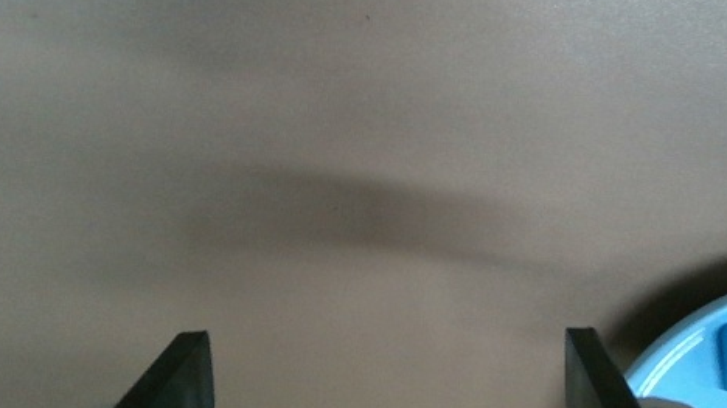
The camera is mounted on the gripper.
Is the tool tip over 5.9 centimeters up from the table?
yes

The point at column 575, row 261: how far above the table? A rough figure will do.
It's 0 centimeters up.

